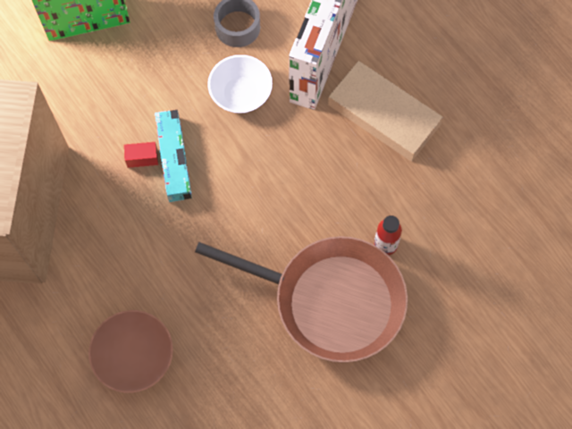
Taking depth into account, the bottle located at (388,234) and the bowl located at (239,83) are 47 cm apart.
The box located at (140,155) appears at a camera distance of 211 cm.
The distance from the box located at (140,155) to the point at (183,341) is 37 cm.
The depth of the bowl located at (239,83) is 220 cm.
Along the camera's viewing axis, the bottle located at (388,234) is 198 cm out.
